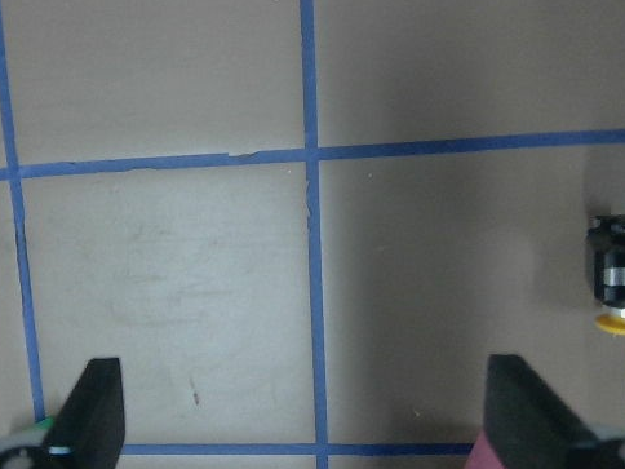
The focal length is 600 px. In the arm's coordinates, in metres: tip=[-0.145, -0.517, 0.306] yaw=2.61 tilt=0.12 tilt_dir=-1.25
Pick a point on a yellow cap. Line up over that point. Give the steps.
Yellow cap: pixel (617, 326)
Spot straight below the gripper: (319, 220)
Offset right in the picture ≈ 0.205 m
Offset up in the picture ≈ -0.070 m
Picture right, in the arm's axes = (cos(yaw), sin(yaw)) = (cos(2.61), sin(2.61)) = (-0.862, 0.507)
Picture up, in the arm's axes = (-sin(yaw), cos(yaw)) = (-0.507, -0.862)
Move = offset right * picture right + offset up * picture up = 0.205 * (-0.862, 0.507) + (-0.070) * (-0.507, -0.862) = (-0.141, 0.164) m
New position = tip + move = (-0.145, -0.517) + (-0.141, 0.164) = (-0.286, -0.353) m
Distance to move = sqrt((-0.141)^2 + 0.164^2) = 0.216 m
Lined up to begin with (within 0.02 m)? 0.216 >= 0.02, so no
